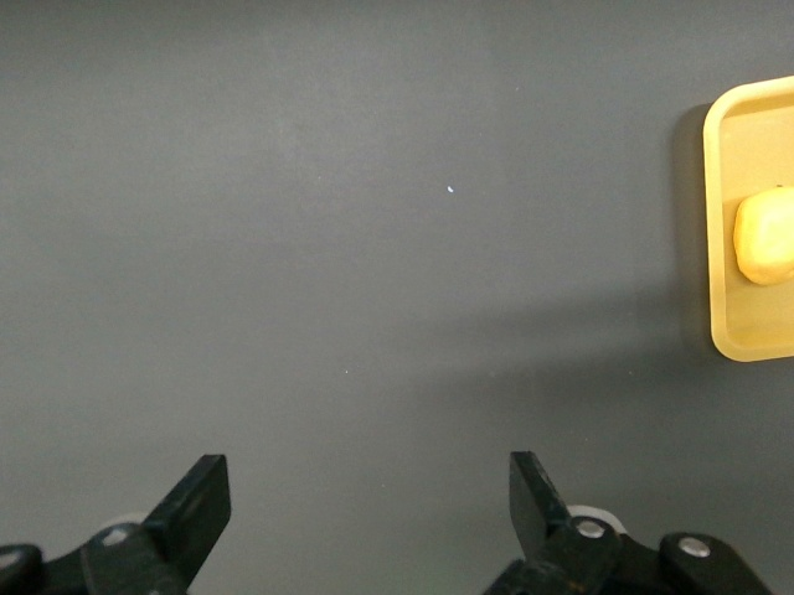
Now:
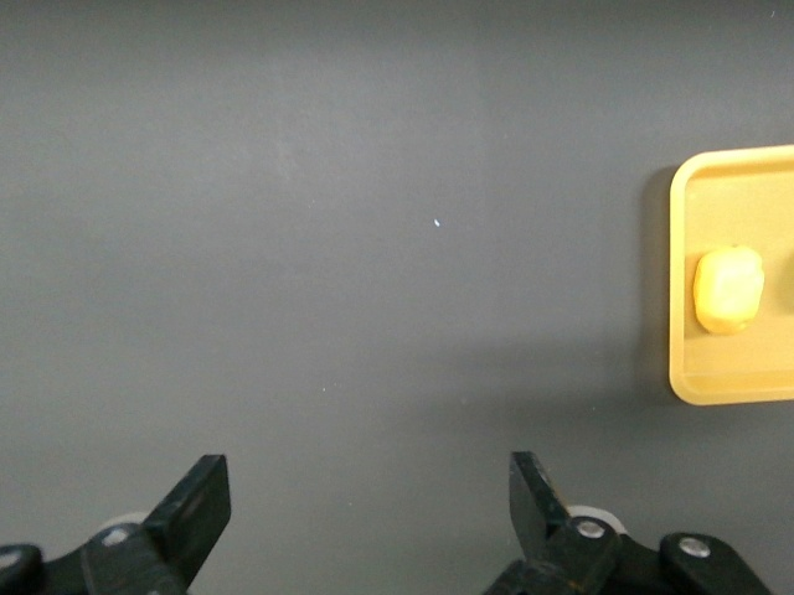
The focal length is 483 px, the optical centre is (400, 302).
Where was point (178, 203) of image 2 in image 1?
[181, 192]
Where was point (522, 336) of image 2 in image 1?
[550, 302]
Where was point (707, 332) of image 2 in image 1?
[751, 283]
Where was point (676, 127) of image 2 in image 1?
[707, 59]
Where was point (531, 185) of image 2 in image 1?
[549, 139]
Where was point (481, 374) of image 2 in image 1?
[509, 345]
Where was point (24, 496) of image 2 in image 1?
[64, 495]
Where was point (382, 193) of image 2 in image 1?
[390, 163]
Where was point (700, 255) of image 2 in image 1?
[740, 200]
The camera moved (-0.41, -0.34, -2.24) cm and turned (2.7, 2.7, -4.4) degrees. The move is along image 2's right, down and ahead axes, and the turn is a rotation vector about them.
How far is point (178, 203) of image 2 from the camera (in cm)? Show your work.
In image 1: (181, 192)
Lens distortion: small
Without the rotation = (181, 192) rotated by (-2.7, -2.7, 4.4) degrees = (164, 196)
Shift in x = 164 - 178 = -14 px
Pixels from centre = 164 - 400 = -236 px
Depth = (focal length × move right - pixels from centre × move ahead) / shift = (483 × (-0.41) - (-236) × (-2.24)) / (-14) = (-198.03 - 528.64) / (-14) = -726.67 / (-14) = 51.9 cm
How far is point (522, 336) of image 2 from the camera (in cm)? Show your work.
In image 1: (550, 302)
Lens distortion: small
Without the rotation = (550, 302) rotated by (-2.7, -2.7, 4.4) degrees = (524, 335)
Shift in x = 524 - 522 = 2 px, too small to triangulate
Estimated depth ≈ 53.8 cm
